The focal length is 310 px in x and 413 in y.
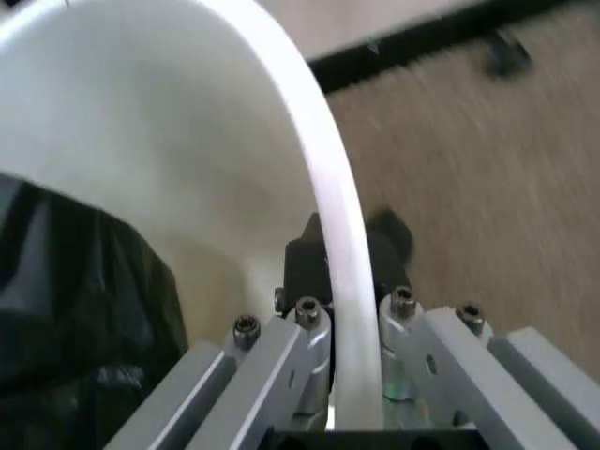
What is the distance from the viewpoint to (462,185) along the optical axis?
1.195 feet

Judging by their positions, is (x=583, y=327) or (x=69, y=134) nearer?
(x=69, y=134)

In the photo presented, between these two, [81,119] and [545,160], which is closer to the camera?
[81,119]

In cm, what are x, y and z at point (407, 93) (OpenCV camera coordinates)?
(15.2, -13.9, 42.0)

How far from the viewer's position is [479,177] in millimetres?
361

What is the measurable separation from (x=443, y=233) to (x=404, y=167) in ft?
0.268

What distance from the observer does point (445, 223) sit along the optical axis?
1.178 ft

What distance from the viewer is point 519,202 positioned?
1.116 feet

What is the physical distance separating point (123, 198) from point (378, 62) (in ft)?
1.150

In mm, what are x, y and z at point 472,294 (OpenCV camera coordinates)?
(190, 54, 331)

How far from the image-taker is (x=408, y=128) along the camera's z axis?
1.332 ft

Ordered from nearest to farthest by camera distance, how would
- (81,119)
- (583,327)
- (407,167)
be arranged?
(81,119), (583,327), (407,167)

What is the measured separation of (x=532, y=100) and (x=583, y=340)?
8.19 inches

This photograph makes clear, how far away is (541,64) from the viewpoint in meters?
0.373

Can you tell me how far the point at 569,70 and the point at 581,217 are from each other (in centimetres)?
13.9

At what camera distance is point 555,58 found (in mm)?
369

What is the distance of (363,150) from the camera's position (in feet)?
1.384
